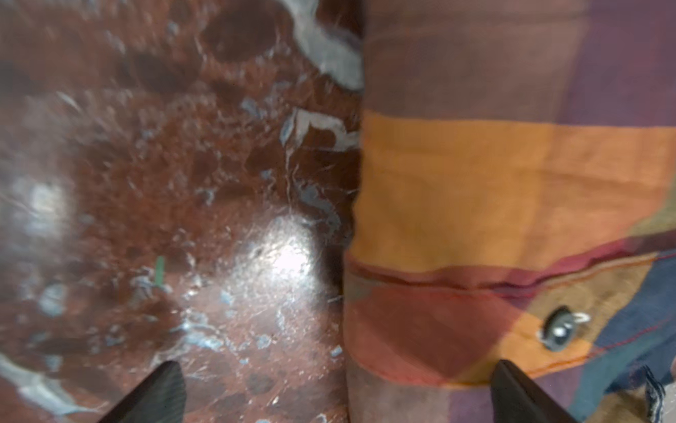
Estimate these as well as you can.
### Would the spot at [305, 57] be more than 6.4 cm from the camera in this shot? Return JSON.
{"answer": true}

### How far is the spot at [348, 46] to the spot at [605, 219]? Use cm. Return JSON.
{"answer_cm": 7.9}

### Give the depth of the spot at [83, 125] relative to the camera. Use cm. Return JSON.
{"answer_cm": 7.8}

